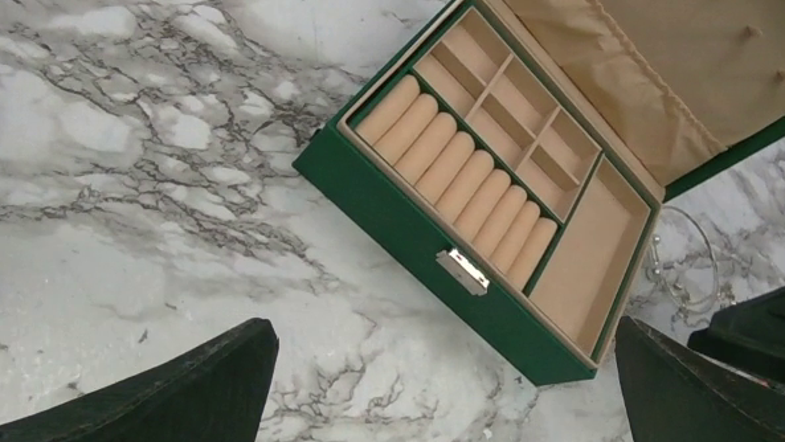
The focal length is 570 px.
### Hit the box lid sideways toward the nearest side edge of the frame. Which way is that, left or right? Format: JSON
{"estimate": "right"}

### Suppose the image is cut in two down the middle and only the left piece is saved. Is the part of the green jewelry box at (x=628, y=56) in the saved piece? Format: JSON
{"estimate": "no"}

